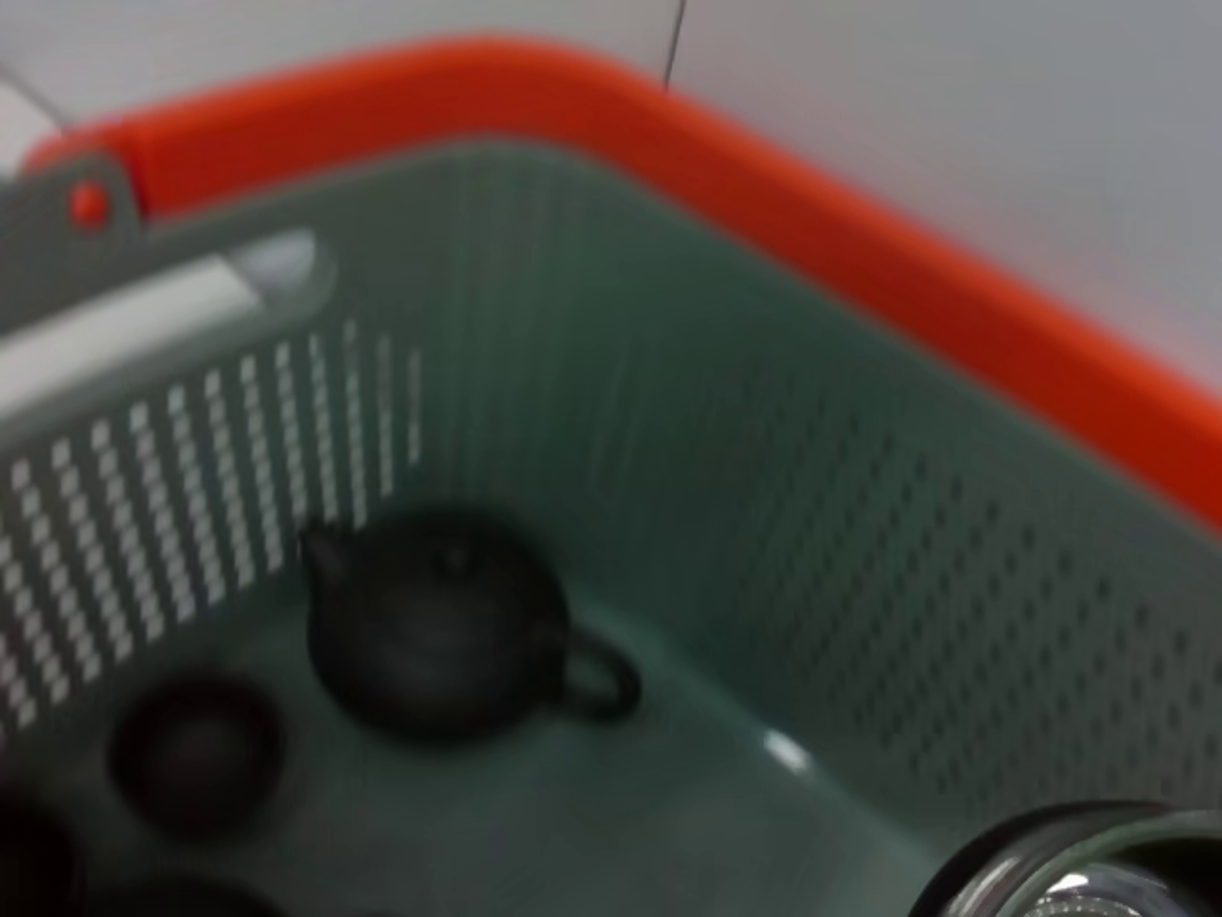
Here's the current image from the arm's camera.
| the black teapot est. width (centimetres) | 8 |
